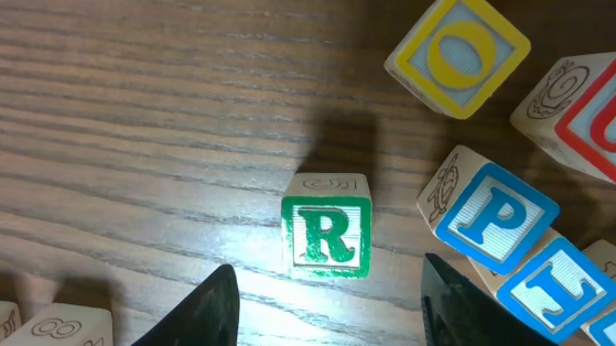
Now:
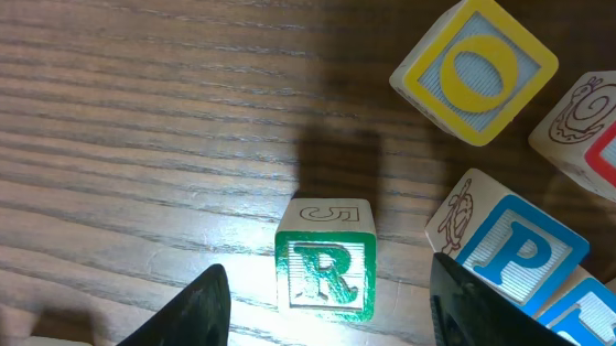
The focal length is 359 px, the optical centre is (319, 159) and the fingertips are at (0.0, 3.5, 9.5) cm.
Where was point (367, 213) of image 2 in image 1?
[364, 184]
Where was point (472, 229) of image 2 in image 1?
[456, 195]
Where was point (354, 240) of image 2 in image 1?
[351, 204]
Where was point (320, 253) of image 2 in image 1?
[321, 216]
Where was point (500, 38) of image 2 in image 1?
[480, 23]
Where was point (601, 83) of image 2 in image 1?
[572, 66]
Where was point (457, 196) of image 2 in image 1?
[445, 170]
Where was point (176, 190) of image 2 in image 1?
[190, 165]
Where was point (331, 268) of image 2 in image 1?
[331, 230]
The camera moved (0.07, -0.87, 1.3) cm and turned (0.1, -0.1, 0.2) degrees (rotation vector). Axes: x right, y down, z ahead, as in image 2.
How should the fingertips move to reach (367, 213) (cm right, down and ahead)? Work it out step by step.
In image 1: (364, 184)
Lens distortion: small
Corrected for the turn = (364, 184) rotated by (-0.1, 0.1, -0.2) degrees = (365, 184)
Disparity in y = 184 - 213 = -29 px
Pixels from centre = 184 - 159 = 25 px
Depth = (focal length * move down - pixels from centre * move ahead) / disparity = (359 * (-0.87) - 25 * 1.3) / (-29) = (-312.33 - 32.5) / (-29) = -344.83 / (-29) = 11.9 cm
Right of the camera = (x - centre x) * depth / focal length = (367 - 319) * 11.9 / 359 = 1.6 cm
Down from the camera = (y - centre y) * depth / focal length = (213 - 159) * 11.9 / 359 = 1.8 cm
Offset = (right, down, depth) - fingertips = (1.6, 1.8, 11.9) - (0.0, 3.5, 9.5) = (1.6, -1.7, 2.4) cm
Is that point where the fingertips would close? no
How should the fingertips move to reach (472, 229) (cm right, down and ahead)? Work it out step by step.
In image 1: (456, 195)
Lens distortion: small
Corrected for the turn = (456, 195) rotated by (-0.1, 0.1, -0.2) degrees = (457, 195)
Disparity in y = 195 - 229 = -34 px
Pixels from centre = 195 - 159 = 36 px
Depth = (focal length * move down - pixels from centre * move ahead) / disparity = (359 * (-0.87) - 36 * 1.3) / (-34) = (-312.33 - 46.8) / (-34) = -359.13 / (-34) = 10.6 cm
Right of the camera = (x - centre x) * depth / focal length = (472 - 319) * 10.6 / 359 = 4.5 cm
Down from the camera = (y - centre y) * depth / focal length = (229 - 159) * 10.6 / 359 = 2.1 cm
Offset = (right, down, depth) - fingertips = (4.5, 2.1, 10.6) - (0.0, 3.5, 9.5) = (4.5, -1.4, 1.1) cm
Is that point where the fingertips would close? no
